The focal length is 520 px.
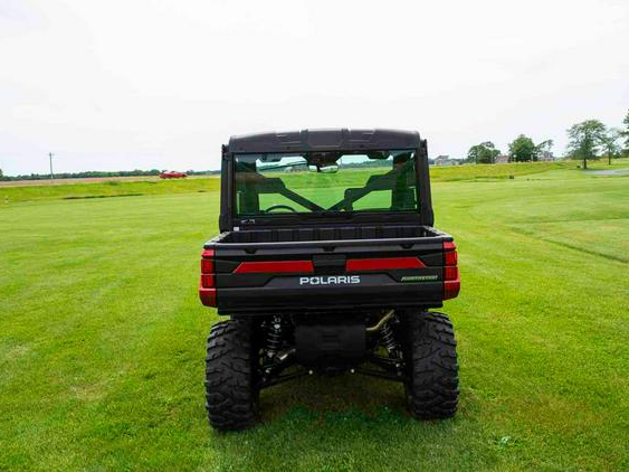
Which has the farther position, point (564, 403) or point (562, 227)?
point (562, 227)

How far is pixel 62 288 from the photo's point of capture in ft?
33.2

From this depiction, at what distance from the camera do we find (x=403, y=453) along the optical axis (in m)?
3.71

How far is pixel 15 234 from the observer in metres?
19.5

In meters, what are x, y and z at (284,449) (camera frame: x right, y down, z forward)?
(-0.22, 1.57, 3.86)

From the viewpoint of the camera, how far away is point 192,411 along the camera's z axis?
462cm

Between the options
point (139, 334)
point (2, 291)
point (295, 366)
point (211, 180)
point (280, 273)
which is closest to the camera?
point (280, 273)

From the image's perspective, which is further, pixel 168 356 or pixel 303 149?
pixel 168 356

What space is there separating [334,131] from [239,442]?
9.40ft

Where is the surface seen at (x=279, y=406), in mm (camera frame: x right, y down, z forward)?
(-302, 1494, 4603)

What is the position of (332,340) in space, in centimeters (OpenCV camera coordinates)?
(14, 78, 391)

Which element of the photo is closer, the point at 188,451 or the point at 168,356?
the point at 188,451

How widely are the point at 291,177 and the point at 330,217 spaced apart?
1.83 ft

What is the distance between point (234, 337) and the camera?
13.6 feet

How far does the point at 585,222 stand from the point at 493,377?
14192 mm

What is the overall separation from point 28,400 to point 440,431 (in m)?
3.81

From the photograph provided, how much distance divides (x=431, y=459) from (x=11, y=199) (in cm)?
5589

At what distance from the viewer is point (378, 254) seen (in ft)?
12.1

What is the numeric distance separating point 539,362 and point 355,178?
2.71 metres

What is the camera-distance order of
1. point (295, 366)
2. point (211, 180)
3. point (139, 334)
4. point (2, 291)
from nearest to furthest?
1. point (295, 366)
2. point (139, 334)
3. point (2, 291)
4. point (211, 180)

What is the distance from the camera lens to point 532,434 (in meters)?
3.92

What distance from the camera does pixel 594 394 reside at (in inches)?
181

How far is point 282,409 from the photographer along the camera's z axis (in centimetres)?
452
